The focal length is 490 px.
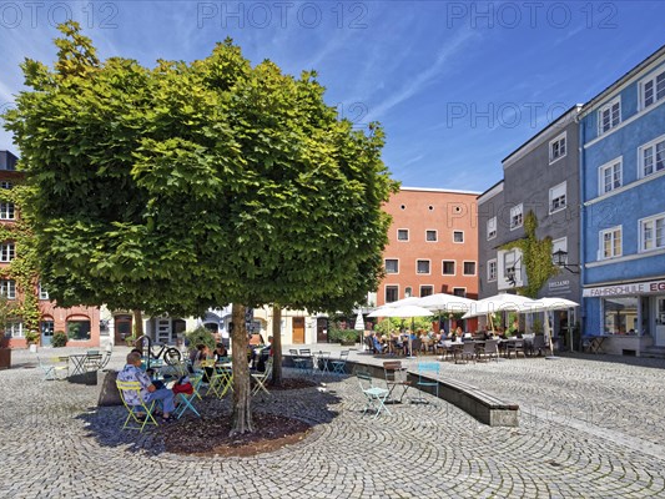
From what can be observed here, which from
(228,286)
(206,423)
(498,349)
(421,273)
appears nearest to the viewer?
(228,286)

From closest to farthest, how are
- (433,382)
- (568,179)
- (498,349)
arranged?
(433,382)
(498,349)
(568,179)

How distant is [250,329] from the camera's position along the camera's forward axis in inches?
1611

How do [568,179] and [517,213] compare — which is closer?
[568,179]

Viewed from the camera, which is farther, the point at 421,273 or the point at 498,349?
the point at 421,273

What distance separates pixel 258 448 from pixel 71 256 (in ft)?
13.0

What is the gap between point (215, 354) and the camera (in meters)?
14.3

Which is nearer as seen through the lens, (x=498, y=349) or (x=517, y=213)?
(x=498, y=349)

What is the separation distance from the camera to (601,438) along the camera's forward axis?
8.15 meters

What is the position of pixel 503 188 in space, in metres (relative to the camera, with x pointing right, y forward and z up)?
(12.96, 37.25, 4.60)

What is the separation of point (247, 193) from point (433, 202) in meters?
49.1

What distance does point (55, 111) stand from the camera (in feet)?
20.8

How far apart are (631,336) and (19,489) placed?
25.3 metres

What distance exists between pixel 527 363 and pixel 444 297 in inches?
230

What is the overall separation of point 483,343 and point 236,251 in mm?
18305

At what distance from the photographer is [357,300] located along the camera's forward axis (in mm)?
12655

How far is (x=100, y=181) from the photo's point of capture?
6.97m

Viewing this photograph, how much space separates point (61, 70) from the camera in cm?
710

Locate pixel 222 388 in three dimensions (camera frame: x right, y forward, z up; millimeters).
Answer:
(-2907, 12737, -3673)

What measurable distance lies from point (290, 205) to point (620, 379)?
1357 centimetres

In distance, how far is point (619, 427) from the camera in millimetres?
9031

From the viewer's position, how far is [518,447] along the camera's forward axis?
25.0 ft

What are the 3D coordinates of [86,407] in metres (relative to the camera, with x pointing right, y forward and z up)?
(-5.86, 11.39, -3.76)
